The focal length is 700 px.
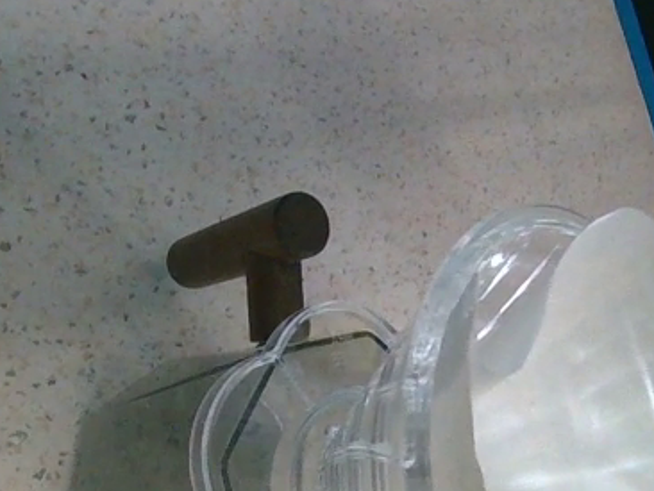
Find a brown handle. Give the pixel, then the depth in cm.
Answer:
(247, 247), 21.3 cm

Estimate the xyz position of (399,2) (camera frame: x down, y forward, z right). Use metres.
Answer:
(-0.138, 0.410, 0.043)

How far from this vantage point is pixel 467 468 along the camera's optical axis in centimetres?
10.2

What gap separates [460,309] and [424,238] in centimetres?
26.1

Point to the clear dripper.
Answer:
(444, 422)

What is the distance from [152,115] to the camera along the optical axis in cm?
29.1

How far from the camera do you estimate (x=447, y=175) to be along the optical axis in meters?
0.40

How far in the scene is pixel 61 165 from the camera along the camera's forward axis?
10.34 inches

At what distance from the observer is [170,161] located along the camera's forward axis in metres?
0.29

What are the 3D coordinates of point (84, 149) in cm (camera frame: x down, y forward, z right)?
(-3.4, 27.0, -8.7)

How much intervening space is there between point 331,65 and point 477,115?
115 mm

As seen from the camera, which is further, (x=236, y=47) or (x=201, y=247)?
(x=236, y=47)

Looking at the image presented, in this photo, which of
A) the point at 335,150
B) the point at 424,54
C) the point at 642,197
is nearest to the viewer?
the point at 335,150

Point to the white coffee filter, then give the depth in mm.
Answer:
[642,406], 157 mm

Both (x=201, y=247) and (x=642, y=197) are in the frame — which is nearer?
(x=201, y=247)

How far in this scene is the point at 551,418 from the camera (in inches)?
6.27

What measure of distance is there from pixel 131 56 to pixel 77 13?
0.02 metres

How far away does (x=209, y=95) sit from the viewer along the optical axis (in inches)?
12.23

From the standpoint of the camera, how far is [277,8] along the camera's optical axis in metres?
0.35

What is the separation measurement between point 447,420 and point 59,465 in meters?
0.17
